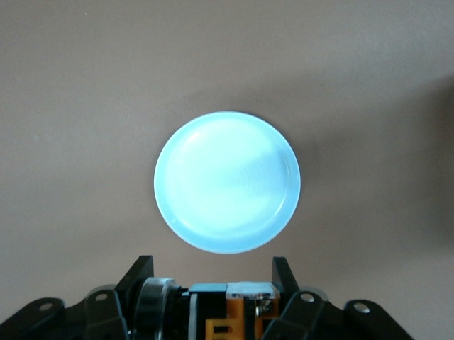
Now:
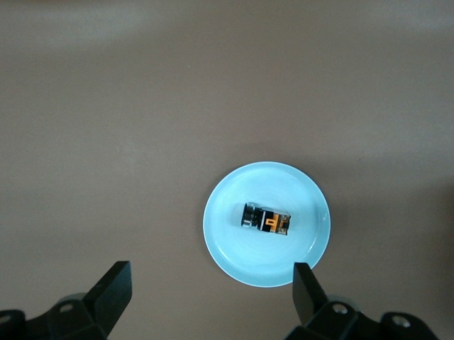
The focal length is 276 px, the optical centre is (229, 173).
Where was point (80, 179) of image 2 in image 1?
[7, 183]
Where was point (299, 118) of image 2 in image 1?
[239, 50]
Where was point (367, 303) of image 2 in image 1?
[356, 240]
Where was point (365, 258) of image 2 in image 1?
[346, 195]
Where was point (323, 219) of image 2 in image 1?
[291, 164]
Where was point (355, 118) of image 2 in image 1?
[307, 34]
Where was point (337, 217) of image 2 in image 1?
[307, 158]
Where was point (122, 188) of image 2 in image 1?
[58, 181]
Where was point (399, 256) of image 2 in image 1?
[383, 185]
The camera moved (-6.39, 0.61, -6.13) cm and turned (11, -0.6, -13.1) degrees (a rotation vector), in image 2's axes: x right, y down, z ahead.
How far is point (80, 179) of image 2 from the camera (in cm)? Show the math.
In image 1: (7, 183)
Lens distortion: small
With the camera's turn undone = (7, 183) rotated by (-11, 0.6, 13.1) degrees = (7, 185)
Parallax in x = 7 - 80 = -73 px
Pixels from centre = 7 - 229 = -222 px
Depth = (focal length × move right - pixels from centre × move ahead) / parallax = (276 × (-6.39) - (-222) × (-6.13)) / (-73) = (-1763.64 - 1360.86) / (-73) = -3124.5 / (-73) = 42.8 cm
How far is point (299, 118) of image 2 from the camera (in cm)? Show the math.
In image 1: (239, 50)
Lens distortion: small
With the camera's turn undone = (239, 50) rotated by (-11, 0.6, 13.1) degrees = (261, 114)
Parallax in x = 261 - 299 = -38 px
Pixels from centre = 261 - 229 = 32 px
Depth = (focal length × move right - pixels from centre × move ahead) / parallax = (276 × (-6.39) - 32 × (-6.13)) / (-38) = (-1763.64 - (-196.16)) / (-38) = -1567.48 / (-38) = 41.2 cm
